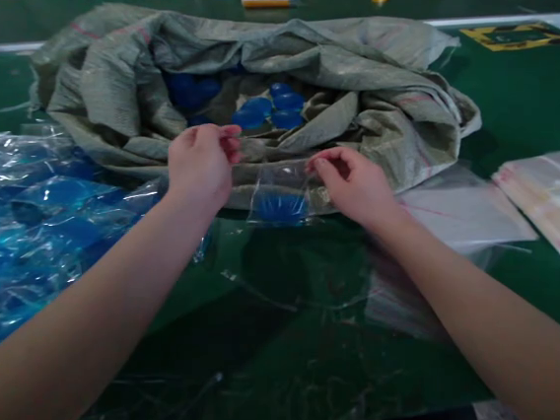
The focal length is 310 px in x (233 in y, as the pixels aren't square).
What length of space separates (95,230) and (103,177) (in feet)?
0.52

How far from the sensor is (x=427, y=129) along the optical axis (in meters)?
0.43

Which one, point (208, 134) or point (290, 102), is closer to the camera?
point (208, 134)

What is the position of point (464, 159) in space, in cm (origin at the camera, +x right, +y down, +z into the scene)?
(29.3, -10.3, 44.8)

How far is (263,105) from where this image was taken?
535 millimetres

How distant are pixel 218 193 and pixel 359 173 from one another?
145 mm

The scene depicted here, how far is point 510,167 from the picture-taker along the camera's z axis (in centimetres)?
37.8

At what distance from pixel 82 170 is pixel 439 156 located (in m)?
0.52

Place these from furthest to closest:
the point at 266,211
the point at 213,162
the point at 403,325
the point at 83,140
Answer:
the point at 83,140 → the point at 266,211 → the point at 403,325 → the point at 213,162

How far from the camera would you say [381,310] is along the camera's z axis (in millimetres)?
336

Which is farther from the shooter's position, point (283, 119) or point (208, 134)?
point (283, 119)

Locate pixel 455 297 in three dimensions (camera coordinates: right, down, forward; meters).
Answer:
(0.154, 0.099, 0.276)

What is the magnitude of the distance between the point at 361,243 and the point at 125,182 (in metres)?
0.35

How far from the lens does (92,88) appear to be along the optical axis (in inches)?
17.41

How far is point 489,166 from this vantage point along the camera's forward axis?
43.3 cm

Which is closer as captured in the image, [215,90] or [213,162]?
[213,162]

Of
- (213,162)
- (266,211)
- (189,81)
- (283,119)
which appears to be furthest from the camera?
(189,81)

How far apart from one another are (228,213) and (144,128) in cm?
22.7

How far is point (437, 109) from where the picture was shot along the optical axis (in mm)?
385

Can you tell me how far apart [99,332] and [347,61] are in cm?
53.7

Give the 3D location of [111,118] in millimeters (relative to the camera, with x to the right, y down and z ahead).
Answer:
(-240, -176, 441)

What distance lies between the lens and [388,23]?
59.8 cm

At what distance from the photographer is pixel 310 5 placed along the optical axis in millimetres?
956
